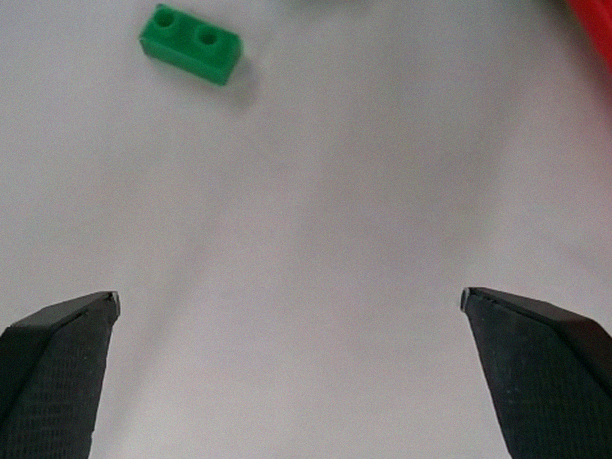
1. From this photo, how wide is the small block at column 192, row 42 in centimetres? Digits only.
1.8
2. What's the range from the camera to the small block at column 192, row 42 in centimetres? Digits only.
17.6
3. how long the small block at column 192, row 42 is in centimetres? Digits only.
3.4
